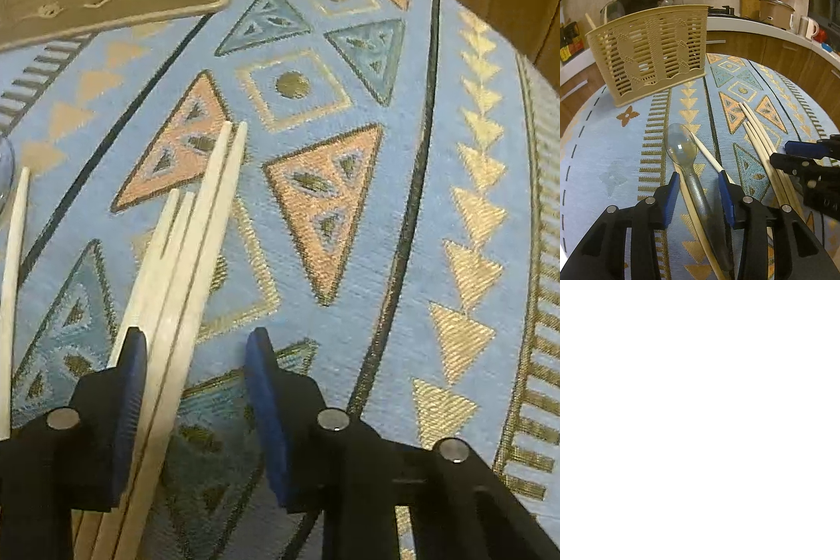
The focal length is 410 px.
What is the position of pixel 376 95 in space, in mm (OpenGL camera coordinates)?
(50, 87, -180)

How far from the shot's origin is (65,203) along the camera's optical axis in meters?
0.15

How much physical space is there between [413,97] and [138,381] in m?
0.18

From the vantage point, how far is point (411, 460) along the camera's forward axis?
0.08 metres

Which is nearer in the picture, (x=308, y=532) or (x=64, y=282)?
(x=308, y=532)

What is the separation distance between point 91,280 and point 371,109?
14.3 cm

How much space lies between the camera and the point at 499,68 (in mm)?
199

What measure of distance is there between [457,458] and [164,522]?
0.296 ft

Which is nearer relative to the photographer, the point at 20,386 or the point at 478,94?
the point at 20,386

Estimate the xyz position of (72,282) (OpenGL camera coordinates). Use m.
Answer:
(-0.076, -0.002, -0.138)

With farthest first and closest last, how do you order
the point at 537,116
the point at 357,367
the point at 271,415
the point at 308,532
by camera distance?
the point at 537,116 > the point at 357,367 > the point at 308,532 > the point at 271,415

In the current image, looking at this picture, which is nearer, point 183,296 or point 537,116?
point 183,296

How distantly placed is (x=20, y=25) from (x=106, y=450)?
0.26m

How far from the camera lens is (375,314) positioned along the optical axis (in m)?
0.14

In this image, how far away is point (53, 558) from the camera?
4.3 centimetres

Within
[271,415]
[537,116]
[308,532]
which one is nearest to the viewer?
[271,415]

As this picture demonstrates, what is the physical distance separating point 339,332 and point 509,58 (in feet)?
0.71

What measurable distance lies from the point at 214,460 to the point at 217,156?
0.12 metres

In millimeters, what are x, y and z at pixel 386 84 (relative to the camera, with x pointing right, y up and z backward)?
(58, 95, -184)

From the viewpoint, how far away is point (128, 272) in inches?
5.53

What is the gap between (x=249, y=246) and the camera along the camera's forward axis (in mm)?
147

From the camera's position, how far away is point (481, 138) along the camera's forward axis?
175mm

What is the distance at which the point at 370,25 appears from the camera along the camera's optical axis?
205mm
